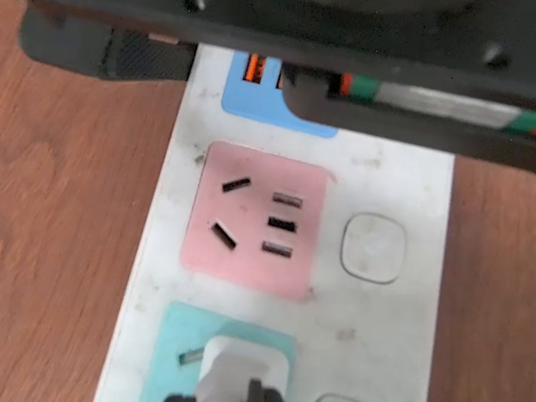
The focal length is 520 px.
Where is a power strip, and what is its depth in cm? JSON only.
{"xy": [353, 335], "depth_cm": 12.9}
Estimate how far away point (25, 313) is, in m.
0.164
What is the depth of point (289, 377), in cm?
12.6
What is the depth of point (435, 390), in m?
0.147
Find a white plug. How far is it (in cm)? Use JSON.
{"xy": [226, 361], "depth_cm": 10.6}
